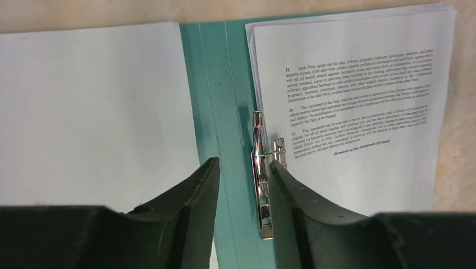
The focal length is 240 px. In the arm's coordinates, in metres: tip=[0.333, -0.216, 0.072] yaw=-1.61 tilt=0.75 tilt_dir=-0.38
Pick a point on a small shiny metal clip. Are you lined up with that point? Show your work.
Small shiny metal clip: pixel (258, 154)
Where the gripper would land, going straight down: (220, 145)
Gap right in the image ≈ 0.033 m
Gap up in the image ≈ -0.011 m
Image right, in the arm's axes = (cos(yaw), sin(yaw)) = (cos(-1.61), sin(-1.61)) = (-0.039, -0.999)
Image up, in the arm's axes = (-sin(yaw), cos(yaw)) = (0.999, -0.039)
Move = gap right * image right + gap up * image up = 0.033 * (-0.039, -0.999) + (-0.011) * (0.999, -0.039) = (-0.012, -0.033) m
Target = tip + move = (0.333, -0.216) + (-0.012, -0.033) = (0.321, -0.249) m
Length of the move = sqrt((-0.012)^2 + (-0.033)^2) = 0.035 m
Lined up (within 0.02 m)? 0.035 >= 0.02, so no
